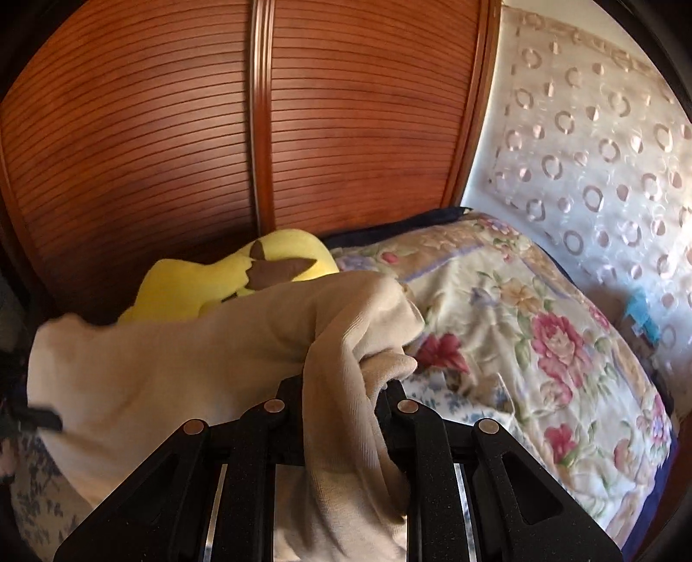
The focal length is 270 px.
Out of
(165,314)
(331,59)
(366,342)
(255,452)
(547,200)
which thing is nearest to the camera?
(255,452)

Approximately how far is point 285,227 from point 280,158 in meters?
0.186

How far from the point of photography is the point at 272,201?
610mm

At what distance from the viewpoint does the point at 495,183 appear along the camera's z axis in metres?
1.534

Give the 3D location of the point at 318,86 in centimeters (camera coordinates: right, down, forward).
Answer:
(-4.6, -43.8, 46.2)

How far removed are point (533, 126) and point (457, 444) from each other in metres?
1.867

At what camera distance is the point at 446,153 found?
0.773m

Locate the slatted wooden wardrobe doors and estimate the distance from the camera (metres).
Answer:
(172, 130), 0.401 metres

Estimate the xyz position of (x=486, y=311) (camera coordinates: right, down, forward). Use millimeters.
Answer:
(395, 66, 635)

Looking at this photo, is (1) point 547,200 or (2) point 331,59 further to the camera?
(1) point 547,200

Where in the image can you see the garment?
(181, 372)

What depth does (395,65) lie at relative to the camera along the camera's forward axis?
487 mm

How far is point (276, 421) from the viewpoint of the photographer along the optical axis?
0.071m

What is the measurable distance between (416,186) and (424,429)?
2.831 feet

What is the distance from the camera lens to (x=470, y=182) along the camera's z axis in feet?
5.657

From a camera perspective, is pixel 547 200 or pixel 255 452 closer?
pixel 255 452

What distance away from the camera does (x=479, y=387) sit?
0.383m

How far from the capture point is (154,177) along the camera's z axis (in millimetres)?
442

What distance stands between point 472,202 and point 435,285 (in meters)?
1.500
